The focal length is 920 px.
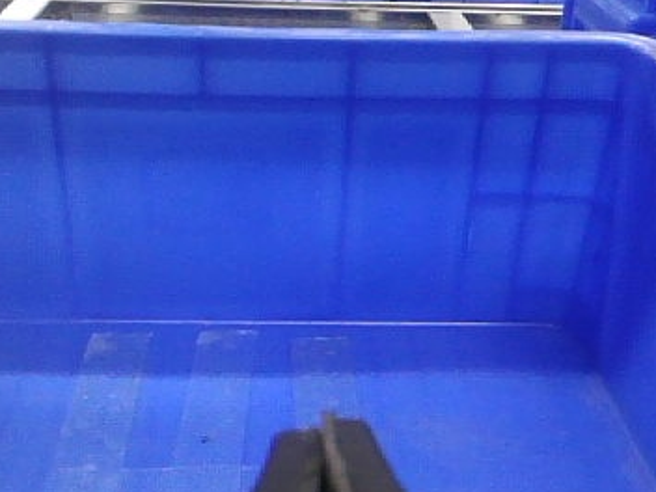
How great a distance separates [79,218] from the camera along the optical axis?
0.454 metres

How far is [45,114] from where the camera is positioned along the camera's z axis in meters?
0.427

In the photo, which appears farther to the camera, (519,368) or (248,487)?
(519,368)

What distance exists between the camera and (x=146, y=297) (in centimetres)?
47.7

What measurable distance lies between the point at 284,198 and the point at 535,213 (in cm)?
12.8

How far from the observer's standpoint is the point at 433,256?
477 millimetres

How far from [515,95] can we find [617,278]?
102mm

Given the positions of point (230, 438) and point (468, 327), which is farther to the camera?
point (468, 327)

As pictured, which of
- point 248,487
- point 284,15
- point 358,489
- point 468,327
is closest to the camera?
point 358,489

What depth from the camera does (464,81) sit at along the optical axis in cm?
43.3

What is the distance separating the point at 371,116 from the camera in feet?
1.436

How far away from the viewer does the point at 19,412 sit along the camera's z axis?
1.382 feet

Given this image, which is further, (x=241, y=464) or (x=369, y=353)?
(x=369, y=353)

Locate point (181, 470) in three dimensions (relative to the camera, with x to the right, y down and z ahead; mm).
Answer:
(-63, 97, 395)

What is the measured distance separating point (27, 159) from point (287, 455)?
0.368m

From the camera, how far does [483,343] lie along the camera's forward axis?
1.587ft

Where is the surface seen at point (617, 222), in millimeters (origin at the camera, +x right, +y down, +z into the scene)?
(141, -11, 453)

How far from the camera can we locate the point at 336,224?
0.464m

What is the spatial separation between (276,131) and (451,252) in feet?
0.370

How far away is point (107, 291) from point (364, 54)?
0.590 feet

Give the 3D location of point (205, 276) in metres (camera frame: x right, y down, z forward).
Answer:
(-0.063, 0.016, 0.473)

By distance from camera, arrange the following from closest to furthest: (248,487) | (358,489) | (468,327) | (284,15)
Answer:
(358,489) → (248,487) → (468,327) → (284,15)

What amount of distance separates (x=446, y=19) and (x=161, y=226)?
635 mm
